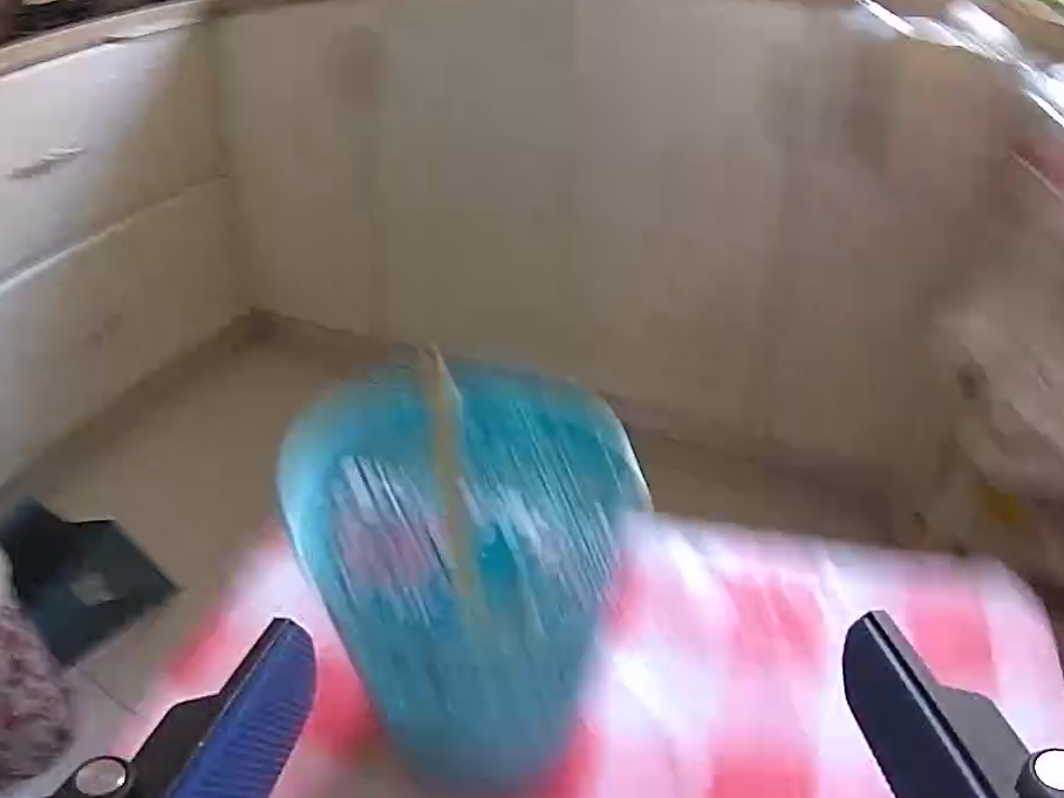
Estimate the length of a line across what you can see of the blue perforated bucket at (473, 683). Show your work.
Physical size ≈ 12.7 cm
Edges: (340, 632), (643, 480)
Size in the image = √((643 - 340)² + (632 - 480)²) = 339 px
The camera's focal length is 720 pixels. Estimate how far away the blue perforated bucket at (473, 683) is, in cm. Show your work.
Distance from the camera = focal length · physical size / size in the image = 720 · 12.7 / 339 = 27.0 cm
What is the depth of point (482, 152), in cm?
108.3
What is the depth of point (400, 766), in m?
0.325
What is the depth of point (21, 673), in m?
0.630
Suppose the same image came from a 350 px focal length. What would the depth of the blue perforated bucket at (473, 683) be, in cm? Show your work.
Distance from the camera = focal length · physical size / size in the image = 350 · 12.7 / 339 = 13.1 cm
